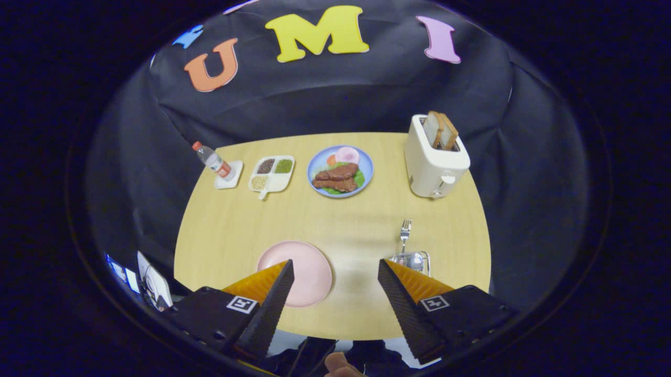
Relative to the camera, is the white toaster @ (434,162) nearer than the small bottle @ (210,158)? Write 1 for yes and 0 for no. 1
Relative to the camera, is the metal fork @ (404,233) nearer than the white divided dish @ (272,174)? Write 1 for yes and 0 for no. 1
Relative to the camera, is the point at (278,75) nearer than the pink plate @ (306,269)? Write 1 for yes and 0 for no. 0
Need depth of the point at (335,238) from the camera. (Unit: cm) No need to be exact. 43 centimeters or so.
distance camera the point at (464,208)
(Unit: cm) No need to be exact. It's about 42 centimeters away.
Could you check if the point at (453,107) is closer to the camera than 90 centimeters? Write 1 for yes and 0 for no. 1
